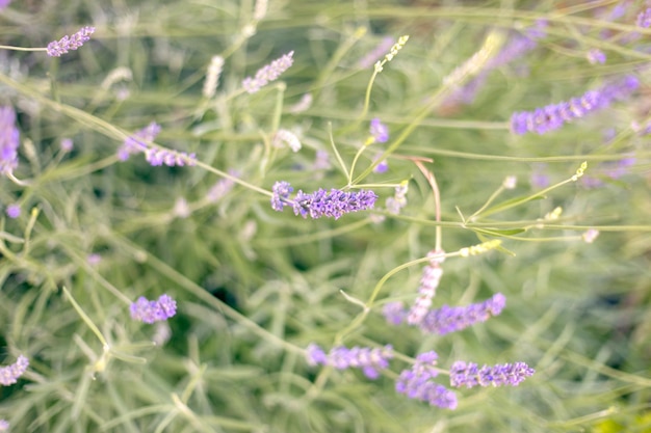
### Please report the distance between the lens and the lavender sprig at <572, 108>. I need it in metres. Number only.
0.389

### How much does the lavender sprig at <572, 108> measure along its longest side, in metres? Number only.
0.060

